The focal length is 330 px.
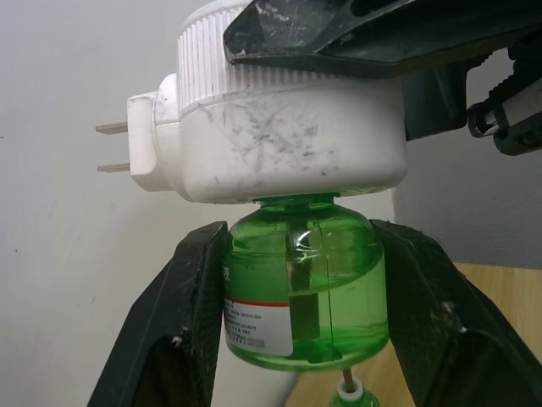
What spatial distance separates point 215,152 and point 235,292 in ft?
0.105

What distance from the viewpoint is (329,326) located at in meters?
0.073

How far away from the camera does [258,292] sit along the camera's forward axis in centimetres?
7.4

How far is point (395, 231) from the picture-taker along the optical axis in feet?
0.267

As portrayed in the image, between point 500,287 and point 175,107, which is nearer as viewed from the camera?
point 175,107

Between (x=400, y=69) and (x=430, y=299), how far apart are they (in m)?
0.043

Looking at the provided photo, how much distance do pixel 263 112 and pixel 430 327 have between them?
0.052 m

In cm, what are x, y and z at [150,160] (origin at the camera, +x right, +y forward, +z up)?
(-3.2, 9.2, 1.2)

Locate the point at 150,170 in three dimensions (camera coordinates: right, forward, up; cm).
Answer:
(-3.3, 9.3, 1.0)

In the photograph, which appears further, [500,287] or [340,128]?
[500,287]

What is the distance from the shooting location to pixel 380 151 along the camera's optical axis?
0.222 ft

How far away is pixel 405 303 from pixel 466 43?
0.053m

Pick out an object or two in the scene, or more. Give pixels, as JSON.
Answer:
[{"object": "clear green plastic liquid bottle", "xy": [301, 289]}]

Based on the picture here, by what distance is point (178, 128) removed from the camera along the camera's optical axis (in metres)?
0.083

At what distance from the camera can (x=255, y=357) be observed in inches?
3.04

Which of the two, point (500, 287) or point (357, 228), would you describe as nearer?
point (357, 228)

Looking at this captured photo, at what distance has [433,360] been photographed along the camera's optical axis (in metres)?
0.063

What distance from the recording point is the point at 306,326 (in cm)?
7.3
